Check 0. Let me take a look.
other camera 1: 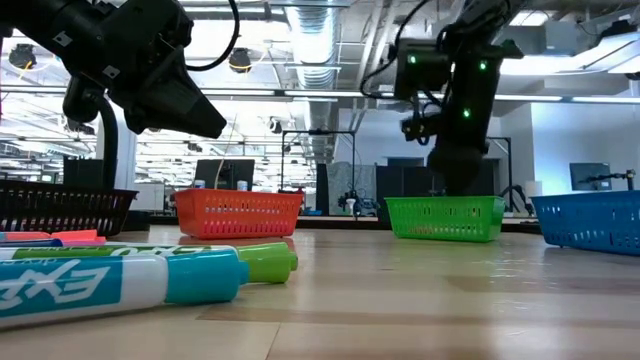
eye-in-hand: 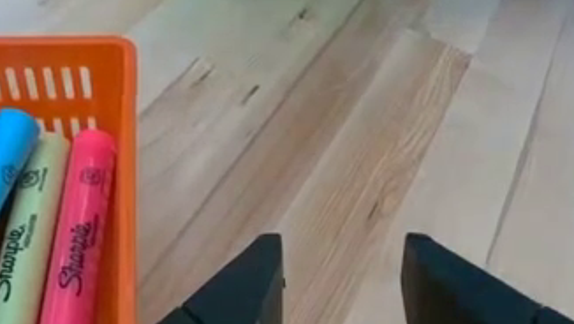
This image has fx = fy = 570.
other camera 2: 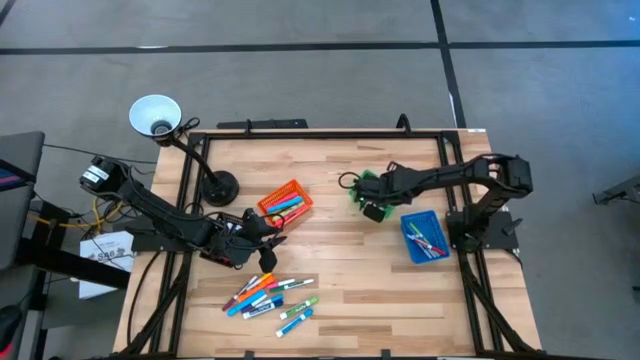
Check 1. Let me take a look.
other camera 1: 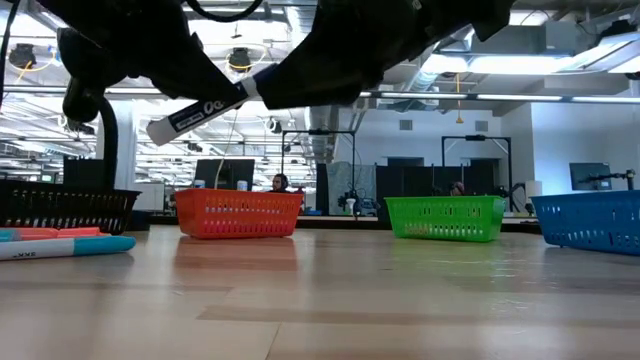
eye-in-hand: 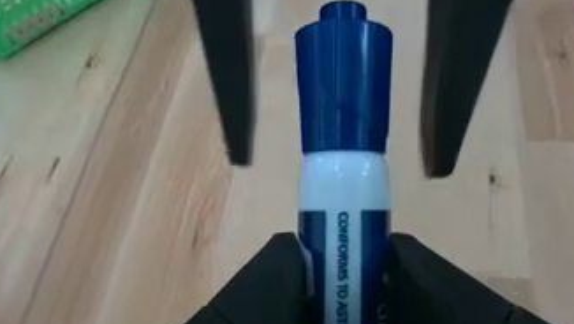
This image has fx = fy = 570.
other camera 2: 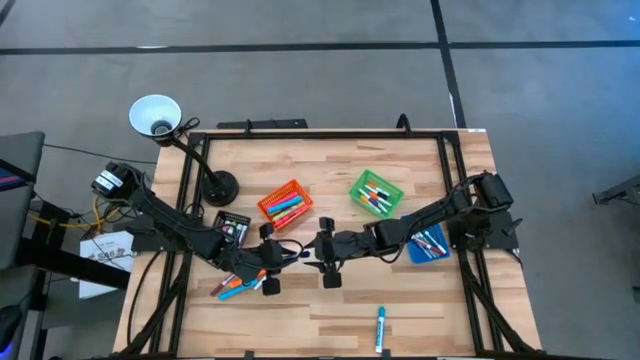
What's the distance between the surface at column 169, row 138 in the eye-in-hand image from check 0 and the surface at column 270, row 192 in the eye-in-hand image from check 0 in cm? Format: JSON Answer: {"answer_cm": 5.6}
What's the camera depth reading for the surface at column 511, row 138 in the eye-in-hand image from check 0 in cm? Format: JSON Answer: {"answer_cm": 30.1}
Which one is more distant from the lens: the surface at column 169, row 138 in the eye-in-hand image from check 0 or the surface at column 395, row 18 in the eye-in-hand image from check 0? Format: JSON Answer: {"answer": "surface at column 395, row 18 in the eye-in-hand image from check 0"}
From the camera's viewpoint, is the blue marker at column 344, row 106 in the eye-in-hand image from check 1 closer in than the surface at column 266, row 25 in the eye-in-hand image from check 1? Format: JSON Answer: {"answer": true}
